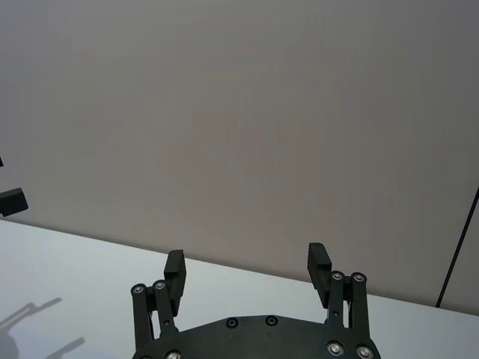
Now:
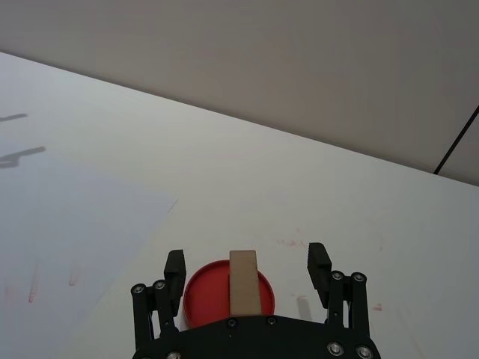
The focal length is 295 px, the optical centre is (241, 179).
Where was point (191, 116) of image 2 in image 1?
[209, 278]
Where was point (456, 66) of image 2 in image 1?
[428, 222]
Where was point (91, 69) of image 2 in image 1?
[109, 235]
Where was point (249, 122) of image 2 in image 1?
[261, 276]
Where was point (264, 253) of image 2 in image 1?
out of view
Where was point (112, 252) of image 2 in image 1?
out of view
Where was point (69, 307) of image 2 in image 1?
out of view
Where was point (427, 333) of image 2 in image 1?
out of view
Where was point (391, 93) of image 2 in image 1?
[381, 244]
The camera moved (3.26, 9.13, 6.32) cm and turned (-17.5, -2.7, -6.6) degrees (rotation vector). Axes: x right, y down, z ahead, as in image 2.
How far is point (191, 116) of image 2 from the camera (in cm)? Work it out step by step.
Match in image 1: (209, 278)
Lens distortion: small
With the camera's turn undone = (209, 278) rotated by (17.5, 2.7, 6.6) degrees = (219, 181)
Shift in y = 181 - 116 = 65 px
Pixels from centre = 181 - 179 = 2 px
Depth = (focal length × move down - pixels from centre × move ahead) / shift = (295 × 9.13 - 2 × 6.32) / 65 = (2693.35 - 12.64) / 65 = 2680.71 / 65 = 41.2 cm
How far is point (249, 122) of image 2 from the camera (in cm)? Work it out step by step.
Match in image 1: (261, 276)
Lens distortion: small
With the camera's turn undone = (261, 276) rotated by (17.5, 2.7, 6.6) degrees = (268, 185)
Shift in y = 185 - 122 = 63 px
Pixels from centre = 185 - 179 = 6 px
Depth = (focal length × move down - pixels from centre × move ahead) / shift = (295 × 9.13 - 6 × 6.32) / 63 = (2693.35 - 37.92) / 63 = 2655.43 / 63 = 42.1 cm
